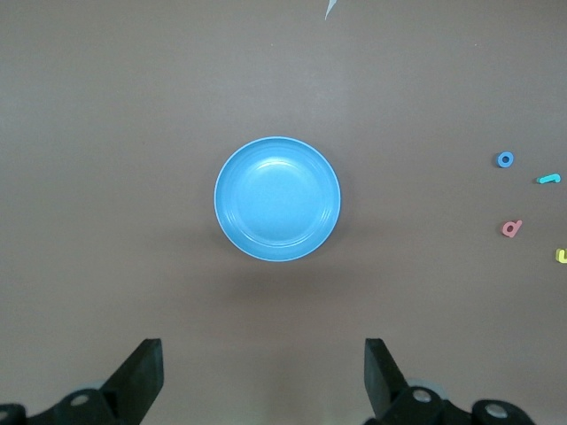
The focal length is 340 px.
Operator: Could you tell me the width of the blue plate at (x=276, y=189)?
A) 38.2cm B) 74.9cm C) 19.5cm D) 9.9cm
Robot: C
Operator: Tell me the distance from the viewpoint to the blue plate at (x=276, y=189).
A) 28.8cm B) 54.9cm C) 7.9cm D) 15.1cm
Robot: B
